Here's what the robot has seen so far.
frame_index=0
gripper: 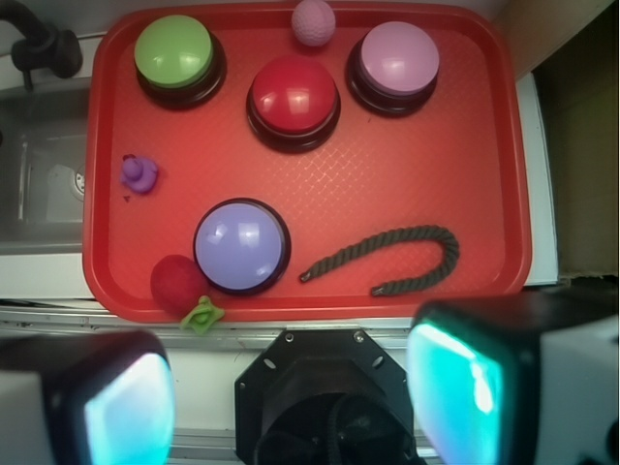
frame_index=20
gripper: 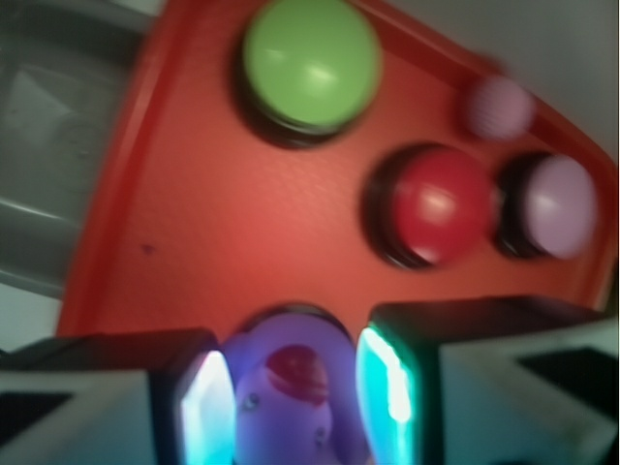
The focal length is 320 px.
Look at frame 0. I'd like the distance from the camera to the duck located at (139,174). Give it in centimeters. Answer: Approx. 27.5 centimetres
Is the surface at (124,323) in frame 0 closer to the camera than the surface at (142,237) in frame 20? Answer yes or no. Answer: No
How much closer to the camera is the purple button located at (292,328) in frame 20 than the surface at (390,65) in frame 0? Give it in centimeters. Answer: 9.9 centimetres
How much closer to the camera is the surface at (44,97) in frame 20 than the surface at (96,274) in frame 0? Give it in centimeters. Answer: 10.4 centimetres
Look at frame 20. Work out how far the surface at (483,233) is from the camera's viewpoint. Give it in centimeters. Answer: Approx. 20.1 centimetres
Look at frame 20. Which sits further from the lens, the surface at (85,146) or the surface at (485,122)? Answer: The surface at (485,122)
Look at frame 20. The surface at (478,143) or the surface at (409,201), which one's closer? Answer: The surface at (409,201)
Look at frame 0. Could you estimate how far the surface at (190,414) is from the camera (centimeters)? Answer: Approx. 28.0 centimetres
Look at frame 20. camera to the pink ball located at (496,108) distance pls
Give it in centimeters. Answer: Approx. 19.6 centimetres
